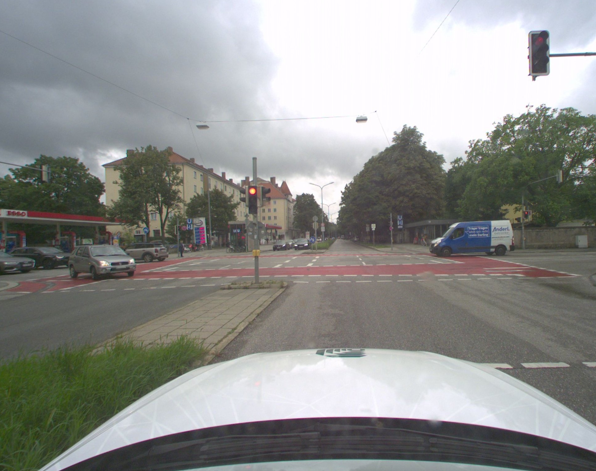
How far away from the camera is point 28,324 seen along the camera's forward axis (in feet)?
22.2

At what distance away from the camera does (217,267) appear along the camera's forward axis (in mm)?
18029

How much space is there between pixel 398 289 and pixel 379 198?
1664 inches

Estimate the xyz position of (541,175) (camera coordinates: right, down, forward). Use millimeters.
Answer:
(22118, -5407, 24487)

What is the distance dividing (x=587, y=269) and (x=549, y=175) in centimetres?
1914

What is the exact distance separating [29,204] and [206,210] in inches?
1468

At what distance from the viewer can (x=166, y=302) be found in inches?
321

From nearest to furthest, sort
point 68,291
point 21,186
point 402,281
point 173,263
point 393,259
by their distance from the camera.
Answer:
point 402,281 < point 68,291 < point 393,259 < point 173,263 < point 21,186

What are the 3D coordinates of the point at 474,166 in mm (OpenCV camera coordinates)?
(16843, -6461, 26564)

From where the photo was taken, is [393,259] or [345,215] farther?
[345,215]

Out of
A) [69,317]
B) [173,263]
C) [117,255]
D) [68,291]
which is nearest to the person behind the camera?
[69,317]

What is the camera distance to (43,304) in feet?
30.3

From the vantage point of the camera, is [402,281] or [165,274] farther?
[165,274]

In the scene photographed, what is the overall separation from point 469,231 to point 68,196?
73.1m

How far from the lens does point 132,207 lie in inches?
1502

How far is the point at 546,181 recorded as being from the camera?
2463 cm

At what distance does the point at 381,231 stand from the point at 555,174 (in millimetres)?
53409

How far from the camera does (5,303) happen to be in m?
9.89

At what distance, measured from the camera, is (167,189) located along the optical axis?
4479cm

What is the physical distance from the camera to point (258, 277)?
39.4ft

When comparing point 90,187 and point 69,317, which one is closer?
point 69,317

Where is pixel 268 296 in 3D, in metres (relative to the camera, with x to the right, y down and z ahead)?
(-0.67, 1.52, 7.72)

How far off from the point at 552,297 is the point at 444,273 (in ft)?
14.9
